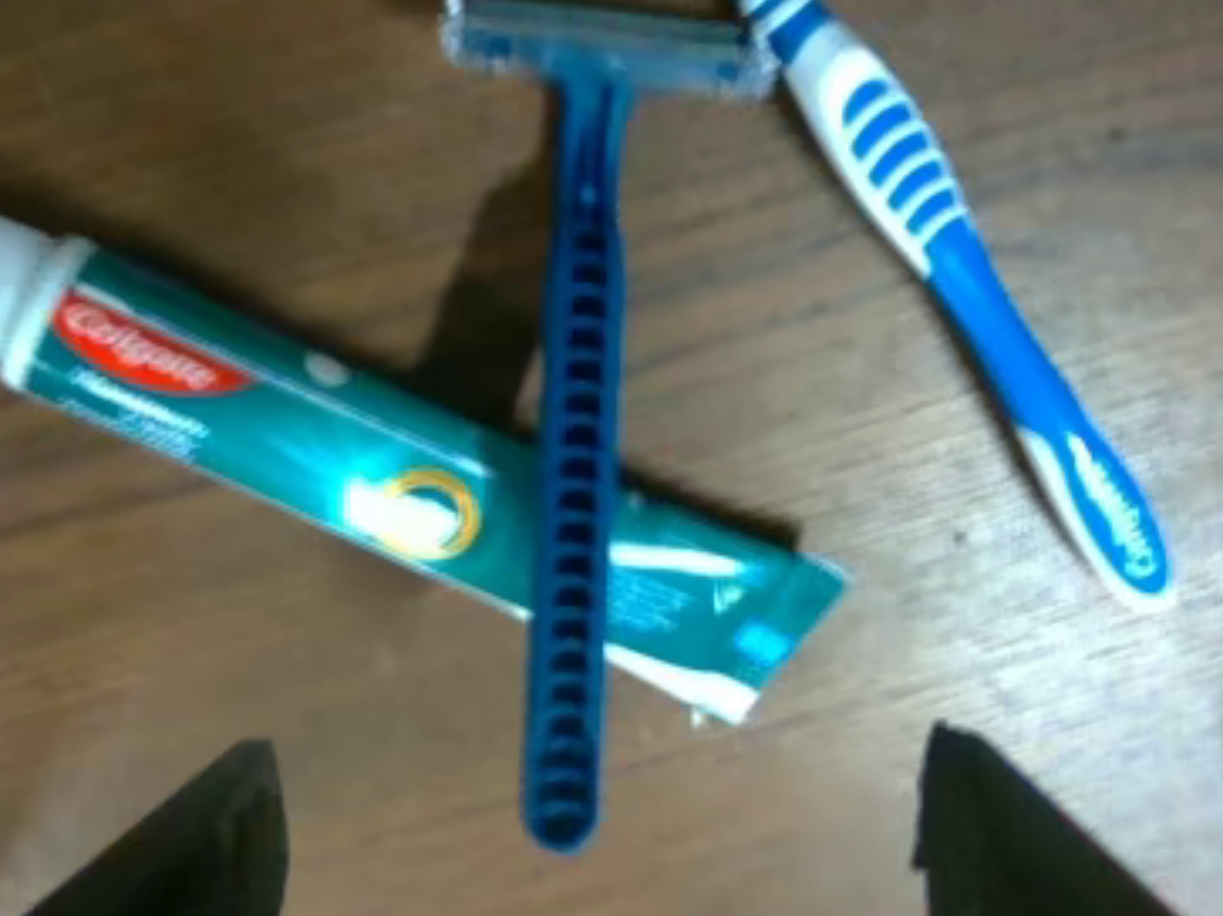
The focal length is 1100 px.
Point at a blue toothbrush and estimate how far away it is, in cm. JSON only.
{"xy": [860, 112], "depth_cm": 14.4}
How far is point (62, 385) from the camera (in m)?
0.140
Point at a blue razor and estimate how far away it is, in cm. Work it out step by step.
Position in the image: (614, 55)
Opposite edges: (522, 782), (613, 16)
Size in the image = √((613 - 522)² + (782 - 16)²) = 771 px
True size ≈ 10.4 cm
Depth = focal length · true size / size in the image = 1100 · 10.4 / 771 = 14.8 cm
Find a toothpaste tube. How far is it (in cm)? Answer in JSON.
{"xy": [96, 335], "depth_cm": 13.8}
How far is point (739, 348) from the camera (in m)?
0.169
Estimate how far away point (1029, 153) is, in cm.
16.3
